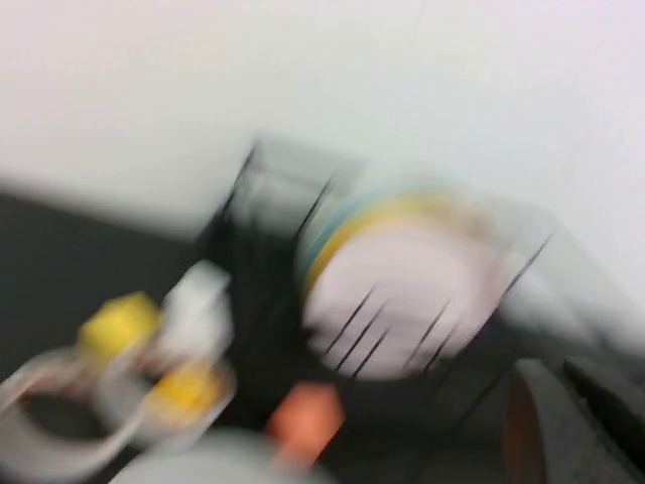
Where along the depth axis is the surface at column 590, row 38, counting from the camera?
Maybe 72 cm.

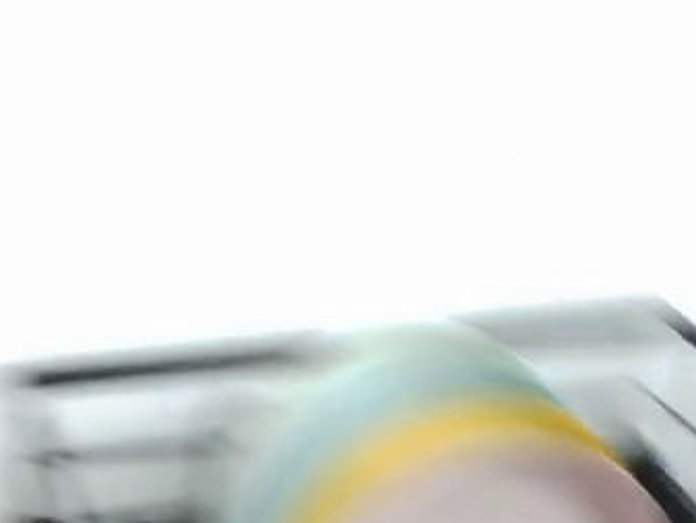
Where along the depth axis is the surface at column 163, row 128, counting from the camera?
Maybe 64 cm.

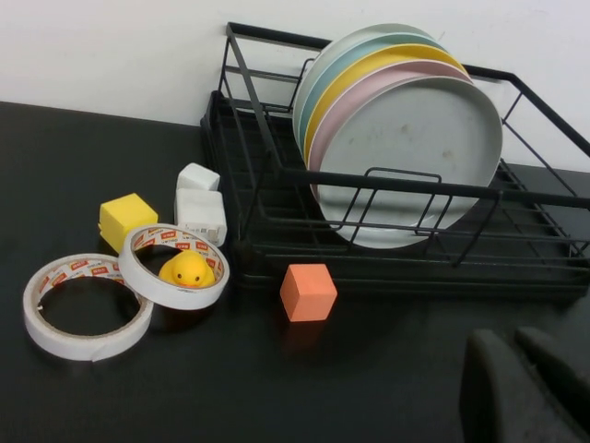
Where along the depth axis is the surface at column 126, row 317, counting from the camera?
Maybe 46 cm.

